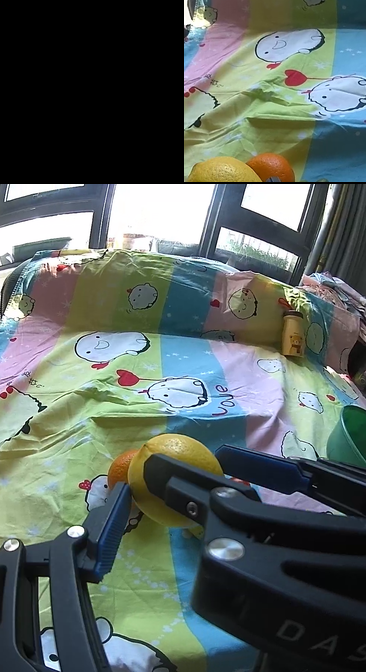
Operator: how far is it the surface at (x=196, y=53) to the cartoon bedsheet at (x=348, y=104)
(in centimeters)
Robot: 41.5 cm
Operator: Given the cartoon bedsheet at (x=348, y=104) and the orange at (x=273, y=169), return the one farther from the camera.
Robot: The cartoon bedsheet
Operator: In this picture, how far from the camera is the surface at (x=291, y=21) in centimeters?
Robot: 55.5 cm
